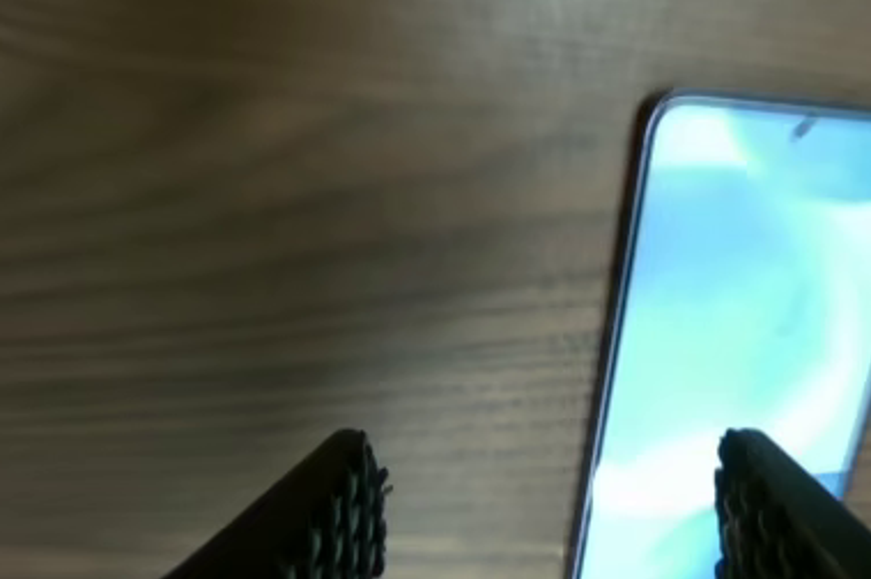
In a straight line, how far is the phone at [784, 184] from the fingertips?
11.6 centimetres.
